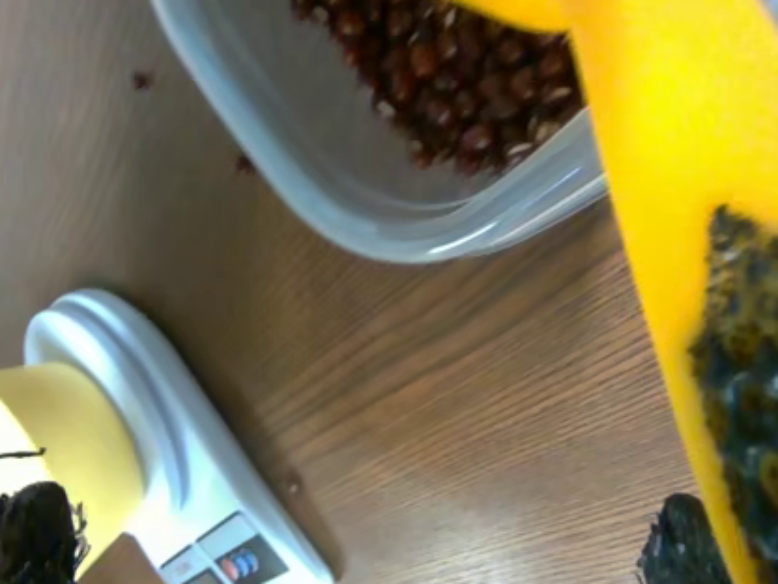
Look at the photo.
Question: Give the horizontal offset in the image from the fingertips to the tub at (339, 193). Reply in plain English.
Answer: The horizontal offset in the image from the tool tip to the tub at (339, 193) is 0.6 centimeters to the left.

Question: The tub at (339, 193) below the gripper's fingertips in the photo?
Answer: No.

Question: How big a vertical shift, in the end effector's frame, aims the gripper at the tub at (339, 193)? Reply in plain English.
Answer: In the tool frame, the up-or-down offset from the tool line to the tub at (339, 193) is 3.8 centimeters up.

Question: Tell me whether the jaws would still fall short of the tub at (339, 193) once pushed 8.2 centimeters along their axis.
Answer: No.

